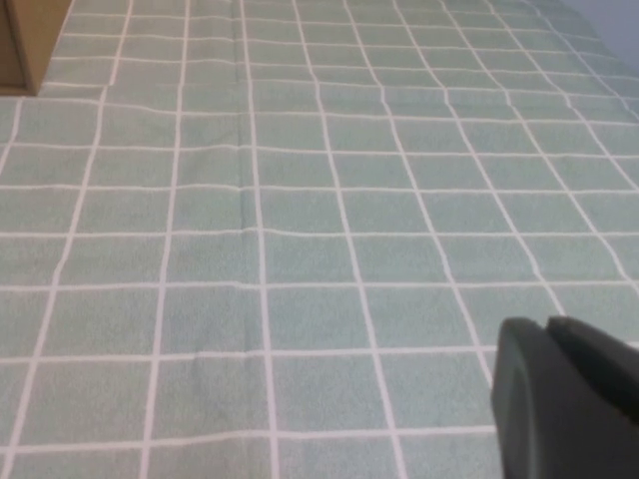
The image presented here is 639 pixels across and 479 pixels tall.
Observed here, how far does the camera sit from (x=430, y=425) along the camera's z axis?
0.24 m

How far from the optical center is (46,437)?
219 mm

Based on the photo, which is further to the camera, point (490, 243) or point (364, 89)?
point (364, 89)

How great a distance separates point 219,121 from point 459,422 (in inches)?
9.44

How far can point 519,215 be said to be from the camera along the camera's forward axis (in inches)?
13.45

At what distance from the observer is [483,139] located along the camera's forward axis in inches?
15.58

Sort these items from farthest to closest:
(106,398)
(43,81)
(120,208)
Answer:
(43,81)
(120,208)
(106,398)

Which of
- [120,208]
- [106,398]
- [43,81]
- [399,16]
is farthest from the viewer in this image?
[399,16]

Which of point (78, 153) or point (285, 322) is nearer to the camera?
point (285, 322)

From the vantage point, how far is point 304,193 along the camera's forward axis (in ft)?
1.11

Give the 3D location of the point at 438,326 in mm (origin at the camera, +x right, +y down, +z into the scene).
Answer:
(58, 37, 276)

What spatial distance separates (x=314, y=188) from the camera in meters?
0.34

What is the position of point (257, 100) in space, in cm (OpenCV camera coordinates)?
(-3.7, -9.9, 40.9)

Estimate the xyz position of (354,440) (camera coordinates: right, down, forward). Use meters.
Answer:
(0.016, 0.074, 0.230)

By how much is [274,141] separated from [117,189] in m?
0.10

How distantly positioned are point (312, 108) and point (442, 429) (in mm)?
242

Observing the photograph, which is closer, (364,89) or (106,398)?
(106,398)

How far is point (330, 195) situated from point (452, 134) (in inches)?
4.32

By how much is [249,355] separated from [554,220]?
0.20 m

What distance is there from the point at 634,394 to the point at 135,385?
7.64 inches

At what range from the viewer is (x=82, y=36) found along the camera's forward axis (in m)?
0.46

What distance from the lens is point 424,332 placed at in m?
0.27

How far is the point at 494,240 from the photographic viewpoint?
32.3cm
